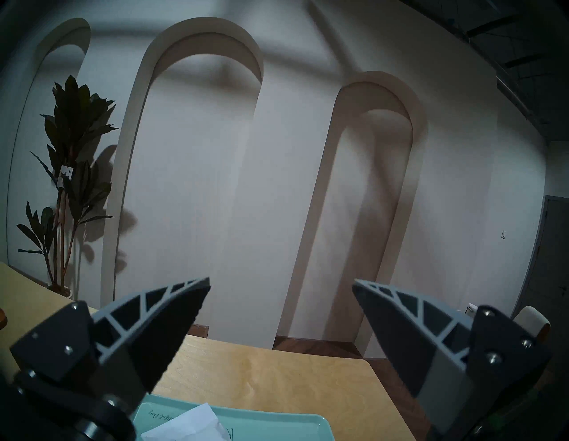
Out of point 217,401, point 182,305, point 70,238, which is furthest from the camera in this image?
point 70,238

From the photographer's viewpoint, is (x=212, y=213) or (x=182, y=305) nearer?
(x=182, y=305)

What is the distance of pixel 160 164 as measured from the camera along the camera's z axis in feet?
4.745

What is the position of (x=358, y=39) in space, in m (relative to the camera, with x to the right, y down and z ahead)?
(0.556, -1.296, 1.360)

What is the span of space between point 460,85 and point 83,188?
292.8 centimetres

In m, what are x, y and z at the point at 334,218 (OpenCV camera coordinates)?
(0.418, -0.003, 1.704)

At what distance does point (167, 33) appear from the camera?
1194 mm

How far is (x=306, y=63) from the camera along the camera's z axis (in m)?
1.334

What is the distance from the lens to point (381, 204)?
1.749m

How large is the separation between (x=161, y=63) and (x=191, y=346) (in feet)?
5.877

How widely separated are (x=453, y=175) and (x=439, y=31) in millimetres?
1313

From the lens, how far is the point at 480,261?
192.7 cm

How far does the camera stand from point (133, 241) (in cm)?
148.4

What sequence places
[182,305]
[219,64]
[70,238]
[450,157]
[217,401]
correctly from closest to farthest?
[182,305], [217,401], [70,238], [219,64], [450,157]

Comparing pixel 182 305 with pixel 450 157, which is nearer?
pixel 182 305

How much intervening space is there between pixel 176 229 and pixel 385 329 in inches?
64.63

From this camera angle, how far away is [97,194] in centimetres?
114.7

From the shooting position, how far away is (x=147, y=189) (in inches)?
57.26

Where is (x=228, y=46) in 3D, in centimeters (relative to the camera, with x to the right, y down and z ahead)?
(-38.3, -124.7, 140.0)

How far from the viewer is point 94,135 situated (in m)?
1.034

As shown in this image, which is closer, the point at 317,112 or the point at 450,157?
the point at 317,112

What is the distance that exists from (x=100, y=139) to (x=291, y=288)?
1.708 meters

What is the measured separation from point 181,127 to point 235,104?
1.352 feet
